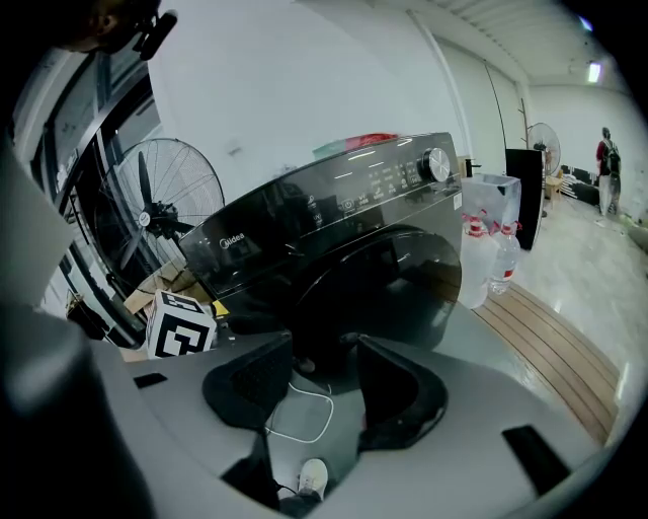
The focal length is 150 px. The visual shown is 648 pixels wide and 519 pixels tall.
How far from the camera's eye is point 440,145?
0.697 ft

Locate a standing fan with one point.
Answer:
[167, 198]

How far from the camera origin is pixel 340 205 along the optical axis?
0.717 feet

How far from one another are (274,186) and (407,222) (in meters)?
0.230

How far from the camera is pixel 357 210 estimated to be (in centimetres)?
22.6

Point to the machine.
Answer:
(335,214)

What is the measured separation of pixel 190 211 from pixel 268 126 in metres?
0.617

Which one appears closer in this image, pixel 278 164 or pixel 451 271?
pixel 451 271

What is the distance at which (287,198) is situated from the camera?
0.661 feet

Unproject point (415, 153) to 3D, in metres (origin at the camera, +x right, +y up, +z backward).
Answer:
(0.157, 0.185, -0.209)

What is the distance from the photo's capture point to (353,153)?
193mm

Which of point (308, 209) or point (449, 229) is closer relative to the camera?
point (308, 209)

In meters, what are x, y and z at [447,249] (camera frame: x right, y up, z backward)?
(0.261, 0.024, -0.274)

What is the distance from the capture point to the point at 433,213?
10.39 inches

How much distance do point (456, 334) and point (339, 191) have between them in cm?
92.3

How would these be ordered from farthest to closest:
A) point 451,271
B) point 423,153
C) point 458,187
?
point 451,271, point 458,187, point 423,153

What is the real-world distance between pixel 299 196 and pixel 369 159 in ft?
0.389

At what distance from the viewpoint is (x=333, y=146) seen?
0.351 metres

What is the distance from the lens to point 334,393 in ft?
1.908
